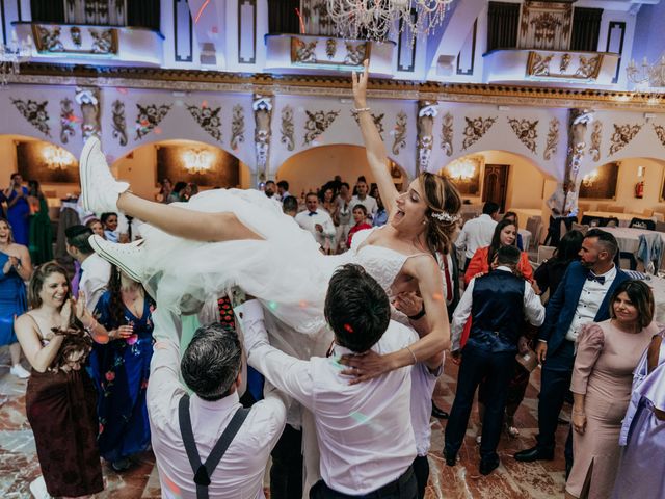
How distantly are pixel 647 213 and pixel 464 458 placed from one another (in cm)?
1281

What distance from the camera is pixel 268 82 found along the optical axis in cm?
993

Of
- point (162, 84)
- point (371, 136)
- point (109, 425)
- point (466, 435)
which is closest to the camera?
point (371, 136)

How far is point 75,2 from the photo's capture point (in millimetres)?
9812

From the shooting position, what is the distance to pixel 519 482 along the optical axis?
3.32m

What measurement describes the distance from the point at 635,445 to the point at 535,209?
13.0m

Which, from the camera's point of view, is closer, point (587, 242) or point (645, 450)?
point (645, 450)

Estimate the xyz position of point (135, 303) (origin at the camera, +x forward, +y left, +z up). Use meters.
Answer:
(3.18, 1.22, -0.33)

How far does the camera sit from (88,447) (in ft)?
9.19

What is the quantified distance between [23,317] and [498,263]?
9.37ft

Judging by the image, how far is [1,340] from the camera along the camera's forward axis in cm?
459

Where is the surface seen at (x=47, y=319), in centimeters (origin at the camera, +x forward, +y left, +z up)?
(273, 152, -37)

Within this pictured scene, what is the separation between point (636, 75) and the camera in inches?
420

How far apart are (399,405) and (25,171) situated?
15.0m

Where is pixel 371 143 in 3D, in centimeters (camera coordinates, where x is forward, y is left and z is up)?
(229, -17, 47)

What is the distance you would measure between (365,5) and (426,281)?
4.76m

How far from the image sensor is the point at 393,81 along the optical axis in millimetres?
10156

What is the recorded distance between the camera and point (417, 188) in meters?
1.94

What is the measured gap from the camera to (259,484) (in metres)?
1.68

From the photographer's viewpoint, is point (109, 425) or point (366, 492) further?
point (109, 425)

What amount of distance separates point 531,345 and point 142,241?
2895 mm

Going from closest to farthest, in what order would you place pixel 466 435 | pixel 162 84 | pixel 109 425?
pixel 109 425 < pixel 466 435 < pixel 162 84
